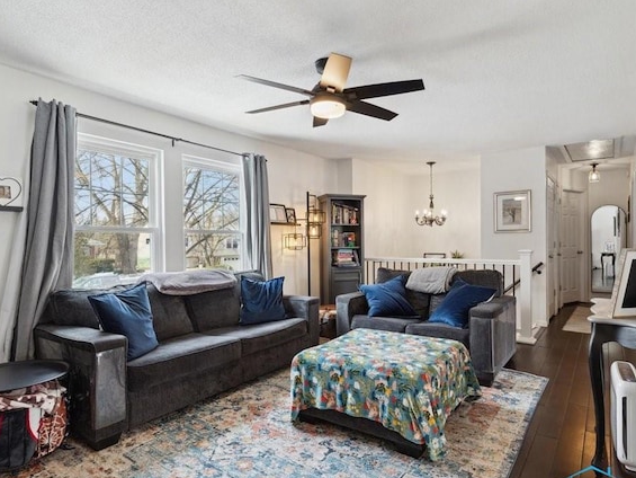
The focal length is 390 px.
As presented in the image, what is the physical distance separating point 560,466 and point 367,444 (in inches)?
40.6

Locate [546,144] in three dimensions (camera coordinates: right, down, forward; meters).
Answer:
(3.04, -1.25, 5.13)

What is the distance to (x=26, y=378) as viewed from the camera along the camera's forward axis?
2.18 metres

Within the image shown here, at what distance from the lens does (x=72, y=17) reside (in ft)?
7.39

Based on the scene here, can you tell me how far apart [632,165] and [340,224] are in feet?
16.0

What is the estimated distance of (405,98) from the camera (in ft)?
11.5

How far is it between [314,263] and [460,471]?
392 cm

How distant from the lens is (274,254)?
5097 millimetres

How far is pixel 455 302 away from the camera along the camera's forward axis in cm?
351

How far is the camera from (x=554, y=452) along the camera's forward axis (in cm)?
214

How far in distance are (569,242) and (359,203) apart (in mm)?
4264

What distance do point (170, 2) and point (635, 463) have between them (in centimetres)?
336

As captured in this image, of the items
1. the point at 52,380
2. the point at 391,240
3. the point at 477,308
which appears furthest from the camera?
the point at 391,240

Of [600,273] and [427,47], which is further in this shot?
[600,273]

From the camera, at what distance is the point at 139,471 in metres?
2.08

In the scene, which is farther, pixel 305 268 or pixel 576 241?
pixel 576 241

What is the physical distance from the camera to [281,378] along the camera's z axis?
3469mm

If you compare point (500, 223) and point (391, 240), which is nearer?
point (500, 223)

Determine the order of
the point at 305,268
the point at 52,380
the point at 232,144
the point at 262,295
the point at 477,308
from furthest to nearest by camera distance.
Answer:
the point at 305,268, the point at 232,144, the point at 262,295, the point at 477,308, the point at 52,380

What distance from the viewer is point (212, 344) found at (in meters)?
2.95

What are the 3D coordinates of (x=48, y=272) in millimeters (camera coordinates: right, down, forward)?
(-1965, 245, 2907)

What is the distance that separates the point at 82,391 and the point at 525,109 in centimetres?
430

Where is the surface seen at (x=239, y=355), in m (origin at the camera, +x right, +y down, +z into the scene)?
(-0.62, 0.93, 3.10)
